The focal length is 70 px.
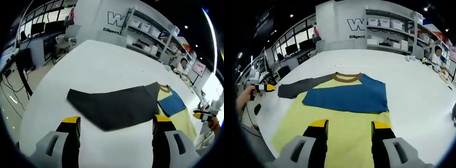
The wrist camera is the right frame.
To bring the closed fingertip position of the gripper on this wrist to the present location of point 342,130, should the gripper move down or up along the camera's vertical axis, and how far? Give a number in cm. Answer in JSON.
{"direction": "down", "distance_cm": 5.1}

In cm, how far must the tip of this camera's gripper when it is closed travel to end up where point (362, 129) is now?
6.3

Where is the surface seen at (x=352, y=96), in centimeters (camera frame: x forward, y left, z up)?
(24.5, -1.5, -3.1)

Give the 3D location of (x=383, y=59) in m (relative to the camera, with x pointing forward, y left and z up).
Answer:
(0.543, -0.295, 0.240)

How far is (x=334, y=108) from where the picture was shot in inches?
8.51

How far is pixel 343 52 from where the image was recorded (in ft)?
2.613

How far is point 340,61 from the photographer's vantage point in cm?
54.5

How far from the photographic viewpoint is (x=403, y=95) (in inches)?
8.94

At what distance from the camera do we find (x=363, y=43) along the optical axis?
7.186 feet

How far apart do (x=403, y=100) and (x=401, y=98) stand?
0.013 metres

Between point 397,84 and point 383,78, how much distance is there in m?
0.075

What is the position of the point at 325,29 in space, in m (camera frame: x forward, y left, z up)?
(1.838, 0.764, 1.983)

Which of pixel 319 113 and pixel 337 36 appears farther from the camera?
pixel 337 36

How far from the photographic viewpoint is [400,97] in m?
0.223

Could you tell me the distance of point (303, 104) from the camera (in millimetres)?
231

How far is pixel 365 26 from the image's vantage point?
4.425 ft

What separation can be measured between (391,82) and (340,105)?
24.3 centimetres

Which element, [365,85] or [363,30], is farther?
[363,30]

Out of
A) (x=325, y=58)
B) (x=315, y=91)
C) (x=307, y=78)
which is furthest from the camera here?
(x=325, y=58)

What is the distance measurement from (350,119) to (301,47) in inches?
160.85

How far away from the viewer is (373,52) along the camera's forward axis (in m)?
0.728

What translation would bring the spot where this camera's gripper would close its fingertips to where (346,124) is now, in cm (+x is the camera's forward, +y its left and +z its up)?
(4.7, 1.4, -4.0)

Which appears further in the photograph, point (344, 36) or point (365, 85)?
point (344, 36)

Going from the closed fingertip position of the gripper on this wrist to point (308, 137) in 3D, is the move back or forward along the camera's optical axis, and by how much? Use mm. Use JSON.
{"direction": "back", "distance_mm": 76}

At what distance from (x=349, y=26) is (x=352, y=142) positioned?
2.801 metres

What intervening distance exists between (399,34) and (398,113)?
2.899 m

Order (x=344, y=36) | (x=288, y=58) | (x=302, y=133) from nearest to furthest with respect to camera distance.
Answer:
(x=302, y=133)
(x=288, y=58)
(x=344, y=36)
